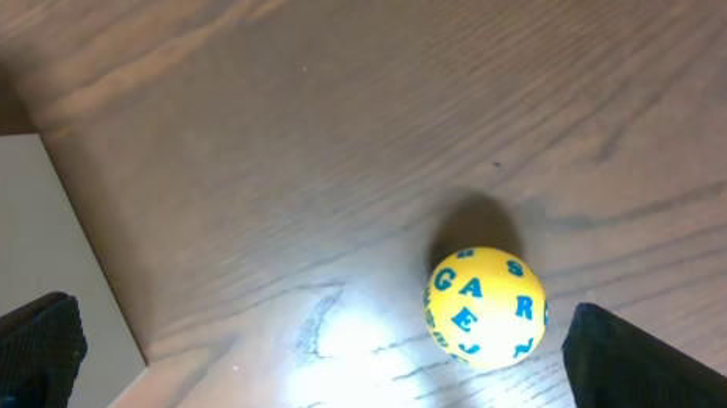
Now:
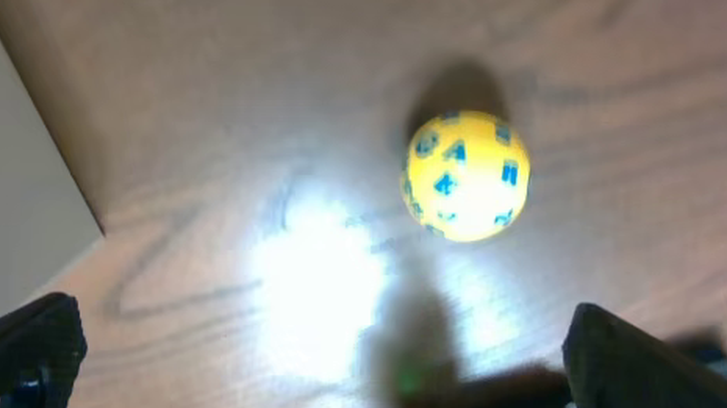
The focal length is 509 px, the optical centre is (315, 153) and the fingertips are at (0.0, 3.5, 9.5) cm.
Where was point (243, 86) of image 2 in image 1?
[274, 223]
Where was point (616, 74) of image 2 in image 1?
[618, 202]
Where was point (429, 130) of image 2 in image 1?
[446, 267]
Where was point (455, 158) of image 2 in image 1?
[472, 295]
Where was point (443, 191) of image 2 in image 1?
[463, 325]
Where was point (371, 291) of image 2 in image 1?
out of view
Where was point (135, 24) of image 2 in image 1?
[180, 170]
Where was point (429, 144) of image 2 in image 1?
[447, 280]
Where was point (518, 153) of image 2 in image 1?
[531, 286]
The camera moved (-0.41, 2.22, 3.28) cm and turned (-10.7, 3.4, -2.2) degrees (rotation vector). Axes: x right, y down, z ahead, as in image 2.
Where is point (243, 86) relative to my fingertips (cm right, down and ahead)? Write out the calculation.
Match in image 1: (274, 223)
Lens distortion: small
Corrected for the turn = (274, 223) rotated by (10.7, -3.4, 2.2) degrees = (243, 125)
Parallax in y = 125 - 86 = 39 px
Pixels from centre = 125 - 153 = -28 px
Depth = (focal length · move down - pixels from centre · move ahead) / parallax = (509 · 2.22 - (-28) · 3.28) / 39 = (1129.98 - (-91.84)) / 39 = 1221.82 / 39 = 31.3 cm
Right of the camera = (x - centre x) · depth / focal length = (243 - 315) · 31.3 / 509 = -4.4 cm
Down from the camera = (y - centre y) · depth / focal length = (86 - 153) · 31.3 / 509 = -4.1 cm
From the fingertips = (right, down, depth) - fingertips = (-4.4, -4.1, 31.3) - (0.0, 3.5, 9.5) = (-4.4, -7.6, 21.8) cm
Between the fingers? no
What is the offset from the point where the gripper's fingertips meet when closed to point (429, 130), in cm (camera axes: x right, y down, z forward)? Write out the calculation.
Match in image 1: (446, 267)
Lens distortion: small
Corrected for the turn = (446, 267) rotated by (10.7, -3.4, 2.2) degrees = (409, 173)
Parallax in y = 173 - 130 = 43 px
Pixels from centre = 173 - 153 = 20 px
Depth = (focal length · move down - pixels from centre · move ahead) / parallax = (509 · 2.22 - 20 · 3.28) / 43 = (1129.98 - 65.6) / 43 = 1064.38 / 43 = 24.8 cm
Right of the camera = (x - centre x) · depth / focal length = (429 - 315) · 24.8 / 509 = 5.6 cm
Down from the camera = (y - centre y) · depth / focal length = (130 - 153) · 24.8 / 509 = -1.1 cm
From the fingertips = (right, down, depth) - fingertips = (5.6, -1.1, 24.8) - (0.0, 3.5, 9.5) = (5.6, -4.6, 15.3) cm
Between the fingers? no
